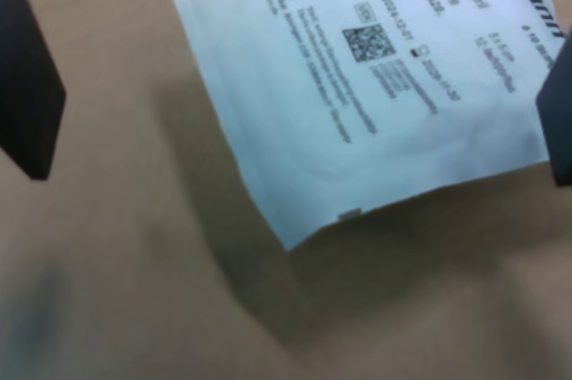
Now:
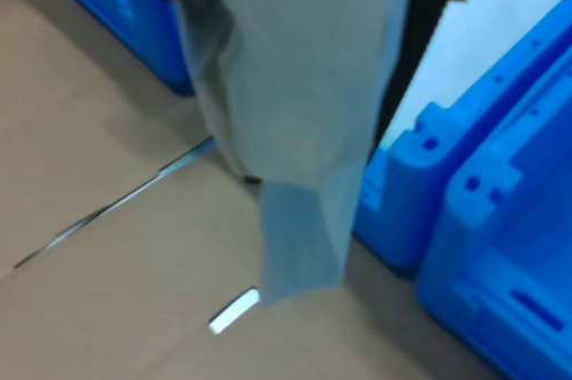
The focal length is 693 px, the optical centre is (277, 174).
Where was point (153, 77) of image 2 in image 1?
out of view
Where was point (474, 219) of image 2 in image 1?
out of view
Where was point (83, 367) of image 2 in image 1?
out of view
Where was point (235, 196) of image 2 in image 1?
out of view
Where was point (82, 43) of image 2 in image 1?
out of view
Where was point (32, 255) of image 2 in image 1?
out of view
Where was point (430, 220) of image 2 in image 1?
out of view
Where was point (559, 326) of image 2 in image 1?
out of view
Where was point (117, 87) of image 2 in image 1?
out of view
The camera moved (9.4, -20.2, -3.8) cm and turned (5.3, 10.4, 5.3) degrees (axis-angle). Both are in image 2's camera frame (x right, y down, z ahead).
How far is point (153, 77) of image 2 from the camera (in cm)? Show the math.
Same point in image 1: out of view, so can't triangulate
Depth ≈ 38.9 cm
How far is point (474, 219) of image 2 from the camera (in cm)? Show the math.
Same point in image 1: out of view, so can't triangulate
Depth ≈ 22.3 cm
